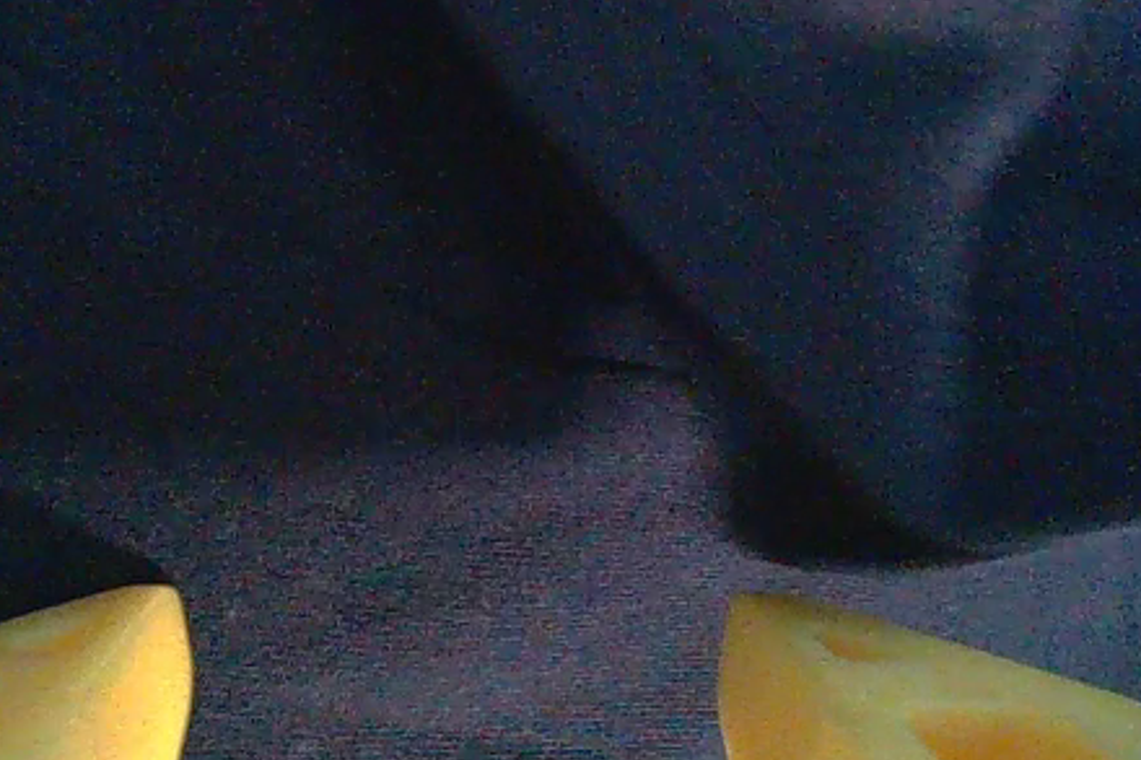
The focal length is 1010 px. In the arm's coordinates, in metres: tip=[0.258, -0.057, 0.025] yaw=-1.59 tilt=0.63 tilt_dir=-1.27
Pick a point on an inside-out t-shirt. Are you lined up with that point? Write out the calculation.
Inside-out t-shirt: at (390, 169)
Where the gripper would land if lowered vertically: (394, 588)
Error right in the picture ≈ 0.000 m
Error up in the picture ≈ 0.043 m
Picture right, in the arm's axes = (cos(yaw), sin(yaw)) = (cos(-1.59), sin(-1.59)) = (-0.019, -1.000)
Picture up, in the arm's axes = (-sin(yaw), cos(yaw)) = (1.000, -0.019)
Move = error right × picture right + error up × picture up = 0.000 × (-0.019, -1.000) + 0.043 × (1.000, -0.019) = (0.043, -0.001) m
Goal = tip + move = (0.258, -0.057) + (0.043, -0.001) = (0.301, -0.058) m
Length of the move = √(0.043² + (-0.001)²) = 0.043 m
Lined up (within 0.02 m)? 0.043 ≥ 0.02, so no
